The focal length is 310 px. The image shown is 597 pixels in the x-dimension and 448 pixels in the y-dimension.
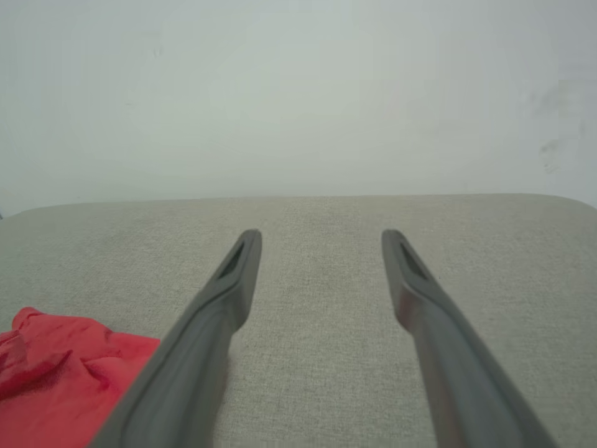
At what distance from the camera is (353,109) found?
0.583 m

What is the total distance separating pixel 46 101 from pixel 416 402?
927mm

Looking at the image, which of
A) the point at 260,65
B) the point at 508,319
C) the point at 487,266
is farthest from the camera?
the point at 260,65

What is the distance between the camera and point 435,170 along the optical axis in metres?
0.613

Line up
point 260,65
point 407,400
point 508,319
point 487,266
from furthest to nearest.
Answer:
1. point 260,65
2. point 487,266
3. point 508,319
4. point 407,400

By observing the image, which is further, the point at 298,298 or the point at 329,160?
the point at 329,160

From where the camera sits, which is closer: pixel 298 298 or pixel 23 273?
pixel 298 298

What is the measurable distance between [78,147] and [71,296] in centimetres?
55.9

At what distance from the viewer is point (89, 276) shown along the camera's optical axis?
1.272ft

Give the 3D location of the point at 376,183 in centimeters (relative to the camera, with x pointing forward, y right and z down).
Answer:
(65.3, 17.0, -8.9)

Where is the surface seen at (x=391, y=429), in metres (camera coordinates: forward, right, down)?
(0.206, 0.064, 0.142)

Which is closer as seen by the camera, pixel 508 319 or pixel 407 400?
pixel 407 400

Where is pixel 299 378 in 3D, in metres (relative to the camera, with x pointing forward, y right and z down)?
(0.243, 0.001, 0.122)

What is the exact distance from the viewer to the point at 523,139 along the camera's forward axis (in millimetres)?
545

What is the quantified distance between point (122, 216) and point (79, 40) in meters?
0.399

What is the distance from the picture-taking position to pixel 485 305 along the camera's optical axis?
275 mm

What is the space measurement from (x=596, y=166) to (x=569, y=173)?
4.8 cm

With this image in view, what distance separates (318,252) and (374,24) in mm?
411

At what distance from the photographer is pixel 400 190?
0.650 m

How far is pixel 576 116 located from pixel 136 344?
752mm

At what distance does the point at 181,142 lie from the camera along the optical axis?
69.3 centimetres

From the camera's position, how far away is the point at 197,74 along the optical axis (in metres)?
0.608

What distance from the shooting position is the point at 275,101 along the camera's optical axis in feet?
1.985
